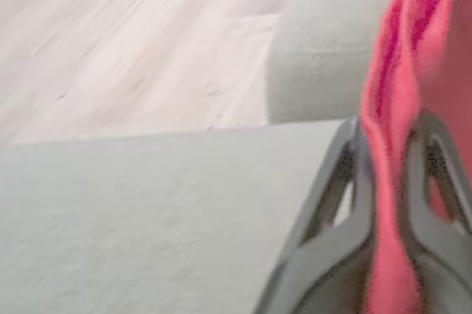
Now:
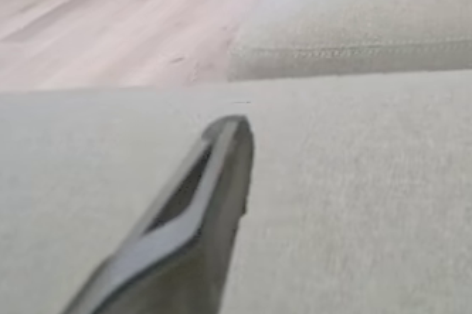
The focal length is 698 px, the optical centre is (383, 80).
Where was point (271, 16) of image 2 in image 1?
[308, 5]
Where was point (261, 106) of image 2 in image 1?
[265, 222]
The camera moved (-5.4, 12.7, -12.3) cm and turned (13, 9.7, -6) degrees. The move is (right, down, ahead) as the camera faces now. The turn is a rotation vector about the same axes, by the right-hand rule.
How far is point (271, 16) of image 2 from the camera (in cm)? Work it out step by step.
Match in image 1: (308, 5)
Lens distortion: small
With the camera's turn undone = (308, 5) rotated by (-13, -9.7, 6) degrees = (185, 150)
Shift in y = 150 - 16 = 134 px
Pixels from centre = 150 - 80 = 70 px
Depth = (focal length * move down - pixels from centre * move ahead) / shift = (698 * 12.7 - 70 * (-12.3)) / 134 = (8864.6 - (-861)) / 134 = 9725.6 / 134 = 72.6 cm
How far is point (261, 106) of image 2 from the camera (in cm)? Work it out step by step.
Match in image 1: (265, 222)
Lens distortion: small
With the camera's turn undone = (265, 222) rotated by (-13, -9.7, 6) degrees = (99, 388)
Shift in y = 388 - 106 = 282 px
Pixels from centre = 388 - 80 = 308 px
Depth = (focal length * move down - pixels from centre * move ahead) / shift = (698 * 12.7 - 308 * (-12.3)) / 282 = (8864.6 - (-3788.4)) / 282 = 12653 / 282 = 44.9 cm
